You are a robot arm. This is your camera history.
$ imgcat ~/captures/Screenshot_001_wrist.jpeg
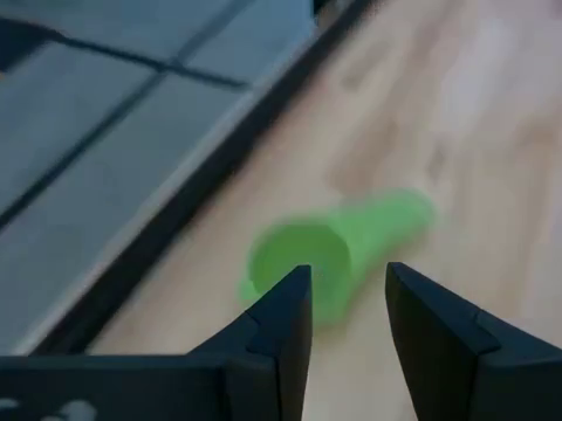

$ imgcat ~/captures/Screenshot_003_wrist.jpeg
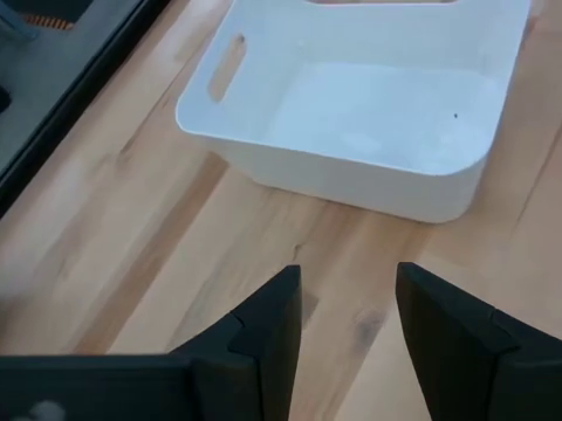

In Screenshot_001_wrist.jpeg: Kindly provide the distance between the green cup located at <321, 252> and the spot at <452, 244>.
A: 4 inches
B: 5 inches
A
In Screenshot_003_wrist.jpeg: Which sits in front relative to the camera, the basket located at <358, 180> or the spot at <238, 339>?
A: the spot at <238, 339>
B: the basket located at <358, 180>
A
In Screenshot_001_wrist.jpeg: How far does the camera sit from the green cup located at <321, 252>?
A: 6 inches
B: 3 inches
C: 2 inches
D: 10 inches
D
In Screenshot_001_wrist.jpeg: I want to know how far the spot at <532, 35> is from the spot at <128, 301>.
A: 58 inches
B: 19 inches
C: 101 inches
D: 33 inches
B
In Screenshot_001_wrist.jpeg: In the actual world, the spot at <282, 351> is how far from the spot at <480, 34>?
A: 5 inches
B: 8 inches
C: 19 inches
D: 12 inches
C
